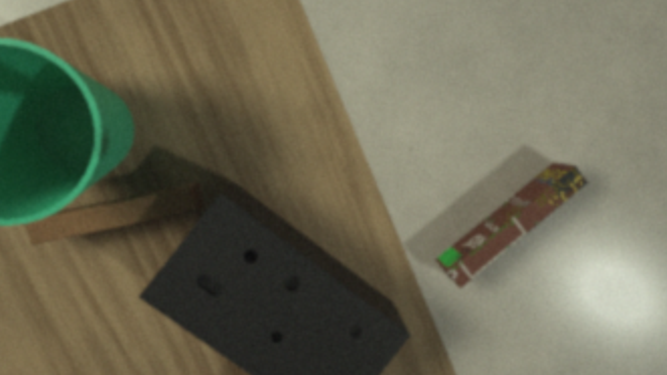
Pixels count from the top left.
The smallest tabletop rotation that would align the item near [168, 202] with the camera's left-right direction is 11°.
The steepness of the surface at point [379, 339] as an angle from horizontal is 0°.
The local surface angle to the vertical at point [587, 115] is 90°.
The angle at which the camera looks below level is 81°.
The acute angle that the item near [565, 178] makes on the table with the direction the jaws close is 41°.
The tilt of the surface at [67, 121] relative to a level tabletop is 0°.
